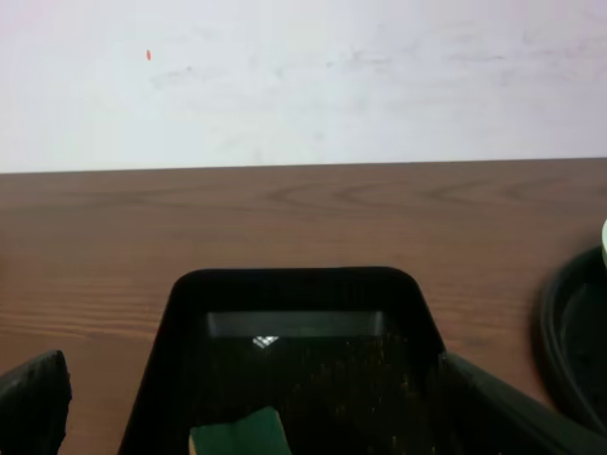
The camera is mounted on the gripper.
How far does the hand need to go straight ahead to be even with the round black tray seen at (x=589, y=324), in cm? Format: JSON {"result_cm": 17.4}
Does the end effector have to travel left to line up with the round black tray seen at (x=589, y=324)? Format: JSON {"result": false}
